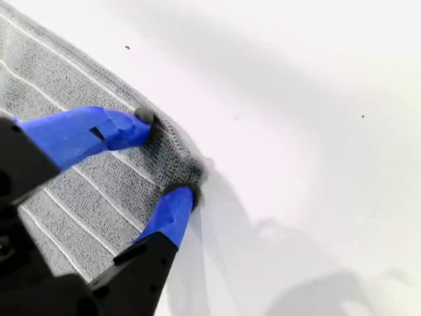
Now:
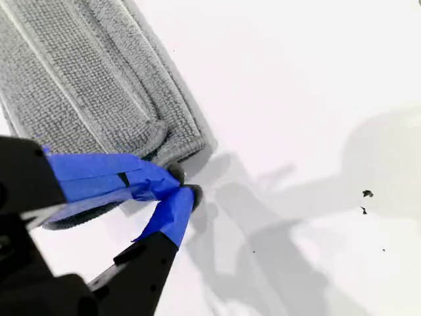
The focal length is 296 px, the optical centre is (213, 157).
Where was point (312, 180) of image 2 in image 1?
out of view
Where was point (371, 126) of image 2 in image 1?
out of view
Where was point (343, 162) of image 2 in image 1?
out of view
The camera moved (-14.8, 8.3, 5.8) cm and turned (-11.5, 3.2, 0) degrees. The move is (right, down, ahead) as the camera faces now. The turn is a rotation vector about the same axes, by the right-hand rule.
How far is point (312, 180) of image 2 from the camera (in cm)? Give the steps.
Same point in image 1: out of view, so can't triangulate
Depth by eye ≈ 12.2 cm
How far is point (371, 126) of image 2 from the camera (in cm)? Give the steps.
Same point in image 1: out of view, so can't triangulate
Depth by eye ≈ 10.7 cm
